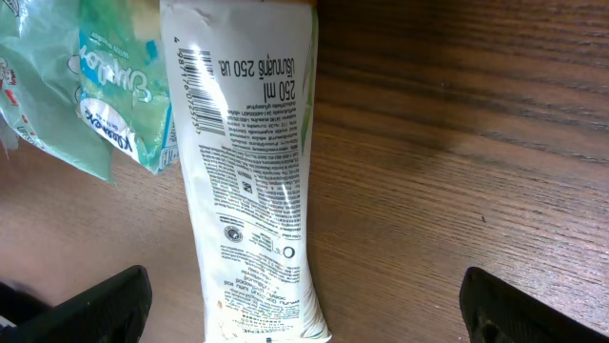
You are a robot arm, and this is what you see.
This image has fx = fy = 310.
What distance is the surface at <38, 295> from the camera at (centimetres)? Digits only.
38.1
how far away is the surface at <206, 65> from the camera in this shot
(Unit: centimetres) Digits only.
8.4
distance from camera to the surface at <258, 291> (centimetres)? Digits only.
13.5
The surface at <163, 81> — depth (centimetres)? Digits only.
11.9
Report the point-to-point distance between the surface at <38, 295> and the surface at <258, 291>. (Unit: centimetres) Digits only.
40.8
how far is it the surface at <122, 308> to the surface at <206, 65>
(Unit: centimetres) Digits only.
6.8
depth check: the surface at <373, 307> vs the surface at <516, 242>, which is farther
surface at <373, 307>
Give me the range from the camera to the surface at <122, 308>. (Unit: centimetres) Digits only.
8.1
